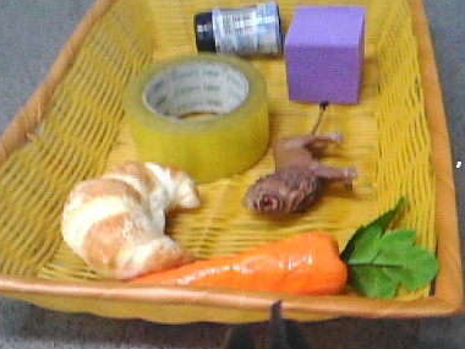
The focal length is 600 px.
### If the camera were pointing due north, would the shell-like bun seen at x=114, y=219 be east or west of the tape seen at x=195, y=109?
west

### Sweeping a ruler's edge top-to-bottom across the picture, which object does it meet first, the tape seen at x=195, y=109 or the shell-like bun seen at x=114, y=219?
the tape

### If the wrist camera were aimed at the shell-like bun seen at x=114, y=219, which way should it pan to aim at the tape seen at x=195, y=109, right or left?
right

